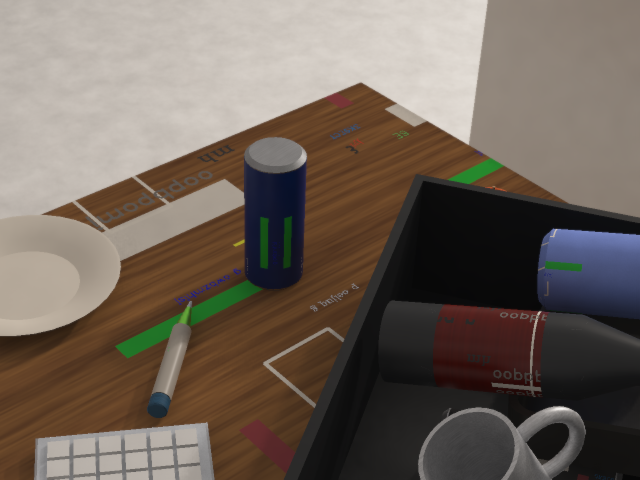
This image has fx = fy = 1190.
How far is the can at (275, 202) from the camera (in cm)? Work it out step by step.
Real size ~ 13.9 cm
Edges: (275, 137), (275, 290)
Apparent size = 290 - 137 = 153 px
Depth = focal length * real size / apparent size = 1190 * 13.9 / 153 = 108.1 cm
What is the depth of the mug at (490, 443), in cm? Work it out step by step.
Real size ~ 10.0 cm
Edges: (424, 443), (583, 443)
Apparent size = 583 - 424 = 159 px
Depth = focal length * real size / apparent size = 1190 * 10.0 / 159 = 74.8 cm
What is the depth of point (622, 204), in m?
1.440
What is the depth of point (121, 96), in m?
2.540
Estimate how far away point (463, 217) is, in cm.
101.1
